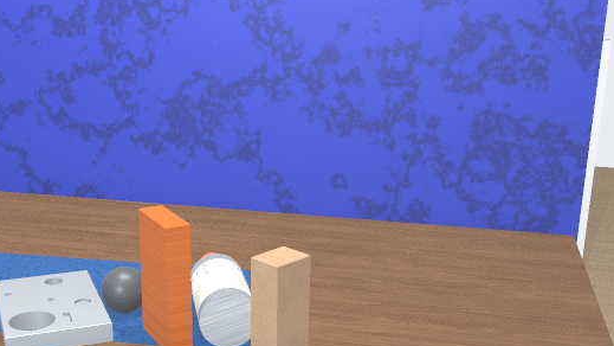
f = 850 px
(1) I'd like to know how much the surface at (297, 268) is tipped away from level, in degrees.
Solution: 89 degrees
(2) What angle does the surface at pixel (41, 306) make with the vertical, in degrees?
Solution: 88 degrees
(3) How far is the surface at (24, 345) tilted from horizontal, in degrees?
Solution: 90 degrees
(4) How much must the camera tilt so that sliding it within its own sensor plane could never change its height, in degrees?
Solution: 75 degrees
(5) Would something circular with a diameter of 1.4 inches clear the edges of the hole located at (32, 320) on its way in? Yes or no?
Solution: yes
